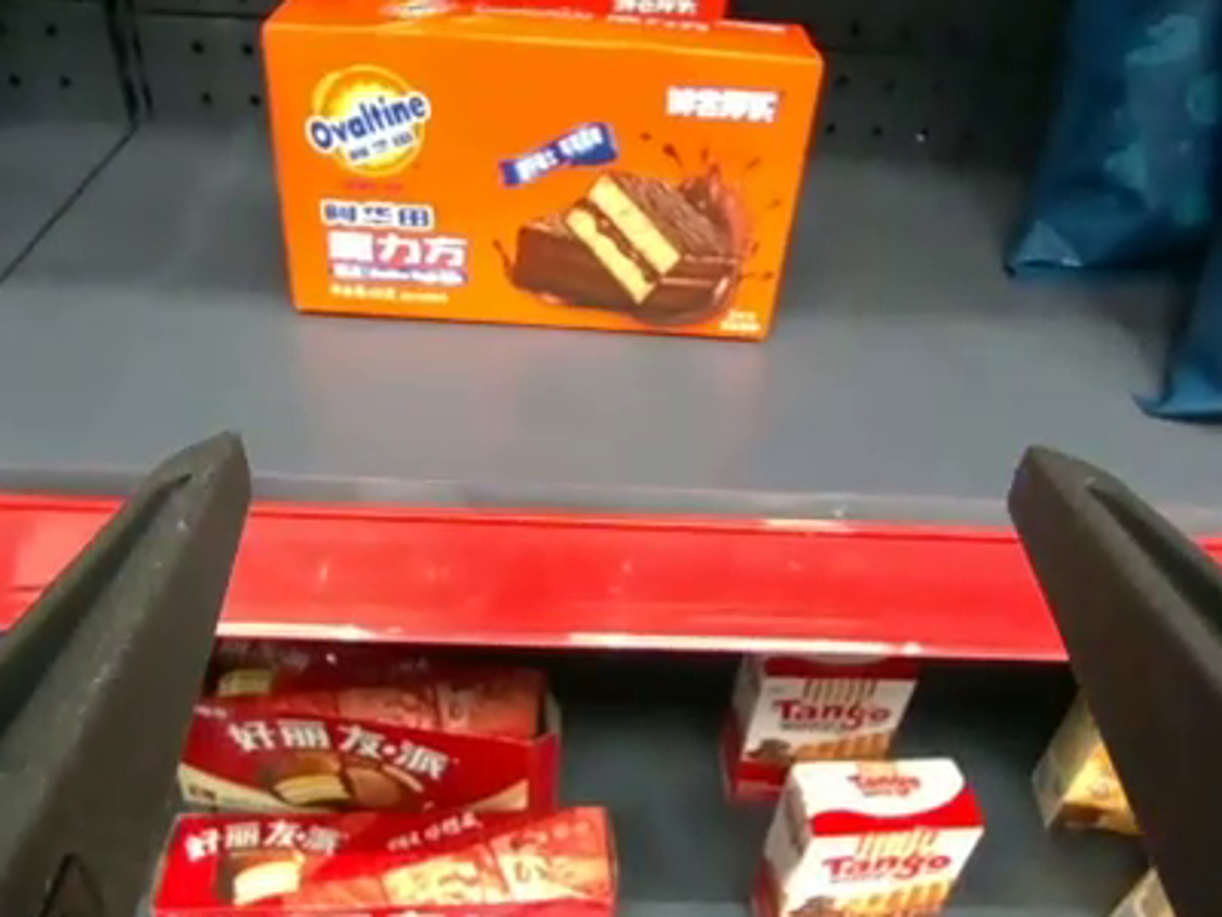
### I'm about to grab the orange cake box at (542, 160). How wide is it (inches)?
4.0 inches.

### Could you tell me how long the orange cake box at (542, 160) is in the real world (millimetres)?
177 millimetres.

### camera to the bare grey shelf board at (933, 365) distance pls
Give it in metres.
0.363 metres.

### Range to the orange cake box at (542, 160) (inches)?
13.2 inches.

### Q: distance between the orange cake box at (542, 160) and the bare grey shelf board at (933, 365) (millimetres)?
158 millimetres.

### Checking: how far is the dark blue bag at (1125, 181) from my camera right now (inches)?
16.3 inches.

